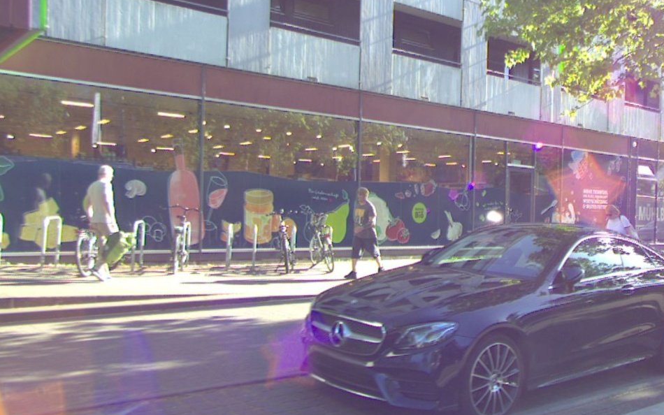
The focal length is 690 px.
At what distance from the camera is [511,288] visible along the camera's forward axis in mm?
5305

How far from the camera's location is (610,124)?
26194 millimetres

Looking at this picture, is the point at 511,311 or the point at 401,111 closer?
the point at 511,311

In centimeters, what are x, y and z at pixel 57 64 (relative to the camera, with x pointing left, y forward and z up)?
(479, 1274, 242)

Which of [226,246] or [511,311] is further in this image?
[226,246]

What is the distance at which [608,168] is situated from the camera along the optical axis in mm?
22533

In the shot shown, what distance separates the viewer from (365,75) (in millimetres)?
19298

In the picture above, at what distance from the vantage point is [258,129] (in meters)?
20.0

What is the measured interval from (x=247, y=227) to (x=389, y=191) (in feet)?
12.9

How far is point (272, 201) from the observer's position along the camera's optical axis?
1524 cm

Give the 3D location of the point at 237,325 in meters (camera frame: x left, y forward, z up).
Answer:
(1.12, 8.41, -1.37)

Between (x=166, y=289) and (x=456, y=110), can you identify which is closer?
(x=166, y=289)

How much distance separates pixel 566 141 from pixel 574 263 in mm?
16596

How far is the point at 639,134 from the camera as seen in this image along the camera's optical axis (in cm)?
2363

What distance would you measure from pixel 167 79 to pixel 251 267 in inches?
153

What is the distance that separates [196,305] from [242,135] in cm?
1239

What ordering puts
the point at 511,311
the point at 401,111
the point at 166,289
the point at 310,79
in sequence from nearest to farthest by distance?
1. the point at 511,311
2. the point at 166,289
3. the point at 310,79
4. the point at 401,111

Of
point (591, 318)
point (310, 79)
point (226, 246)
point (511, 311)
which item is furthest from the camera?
point (310, 79)

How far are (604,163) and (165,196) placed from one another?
15.0 m

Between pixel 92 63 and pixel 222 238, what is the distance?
403cm

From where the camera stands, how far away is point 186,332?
8039 mm

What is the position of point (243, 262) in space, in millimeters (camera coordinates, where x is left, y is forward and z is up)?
(1798, 14579, -1095)

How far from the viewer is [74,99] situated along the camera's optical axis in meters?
14.7
